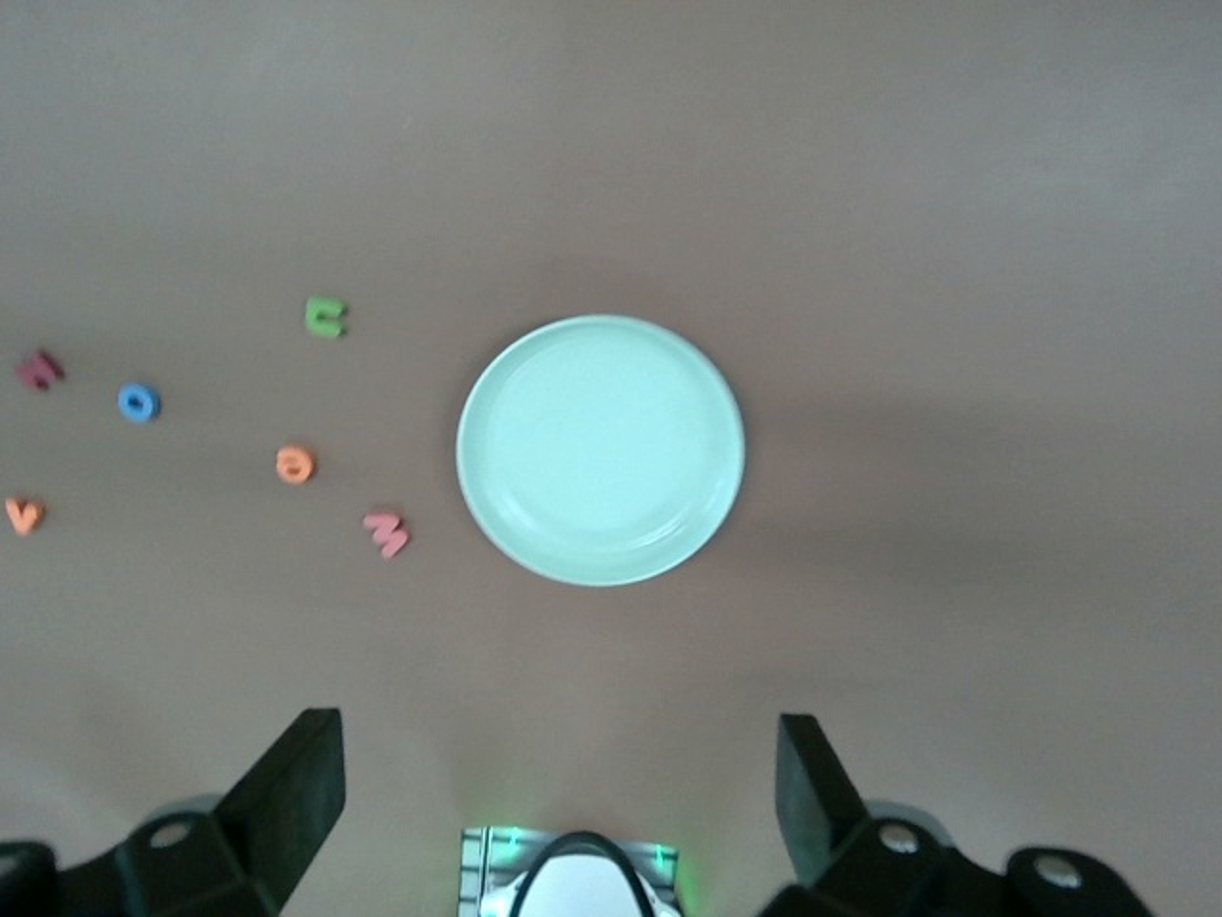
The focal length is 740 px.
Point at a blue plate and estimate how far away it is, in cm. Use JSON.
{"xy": [600, 430], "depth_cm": 53.1}
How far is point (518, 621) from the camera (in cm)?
59.0
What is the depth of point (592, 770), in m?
0.637
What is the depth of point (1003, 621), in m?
0.581
